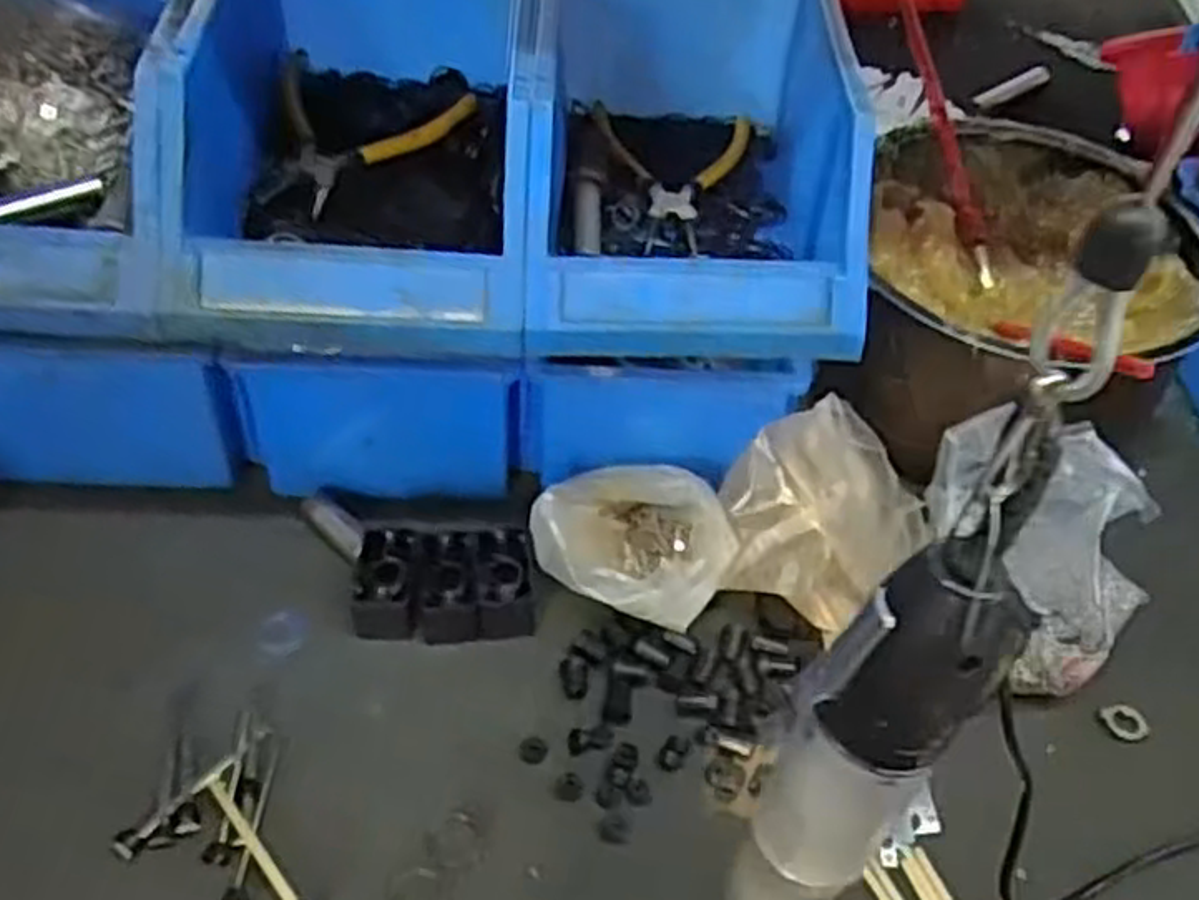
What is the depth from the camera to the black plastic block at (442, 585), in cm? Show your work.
Edge pixels: (351, 587), (533, 587)
Actual size parallel to the image plane ≈ 9.6 cm
Size in pixels = 533 - 351 = 182 px
Focal length ≈ 1130 px
Distance = focal length × actual size / size in pixels = 1130 × 9.6 / 182 = 59.6 cm
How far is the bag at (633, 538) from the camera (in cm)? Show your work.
Edge pixels: (532, 544), (738, 544)
Actual size parallel to the image plane ≈ 11.2 cm
Size in pixels = 738 - 532 = 206 px
Distance = focal length × actual size / size in pixels = 1130 × 11.2 / 206 = 61.4 cm
